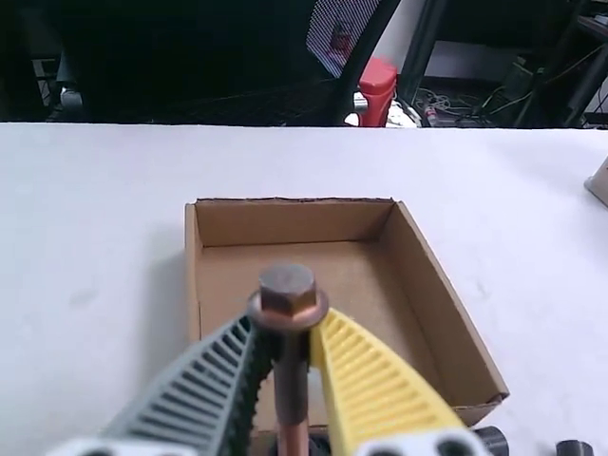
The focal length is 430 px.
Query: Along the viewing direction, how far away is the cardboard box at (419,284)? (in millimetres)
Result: 289 millimeters
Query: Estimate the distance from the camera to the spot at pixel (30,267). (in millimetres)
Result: 274 millimeters
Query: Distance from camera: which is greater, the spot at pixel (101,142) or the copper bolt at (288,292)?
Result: the spot at pixel (101,142)
